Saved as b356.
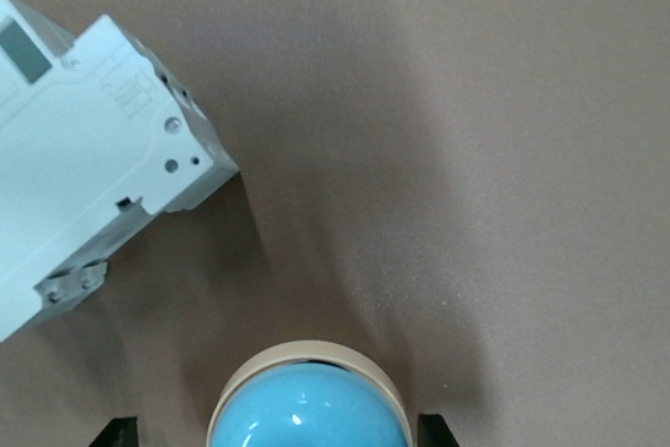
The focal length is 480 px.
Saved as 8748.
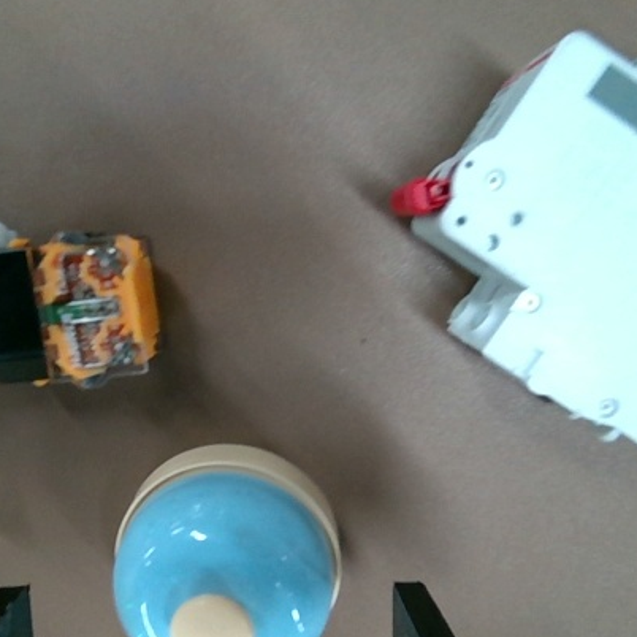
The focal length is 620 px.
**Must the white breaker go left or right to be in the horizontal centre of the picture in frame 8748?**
left

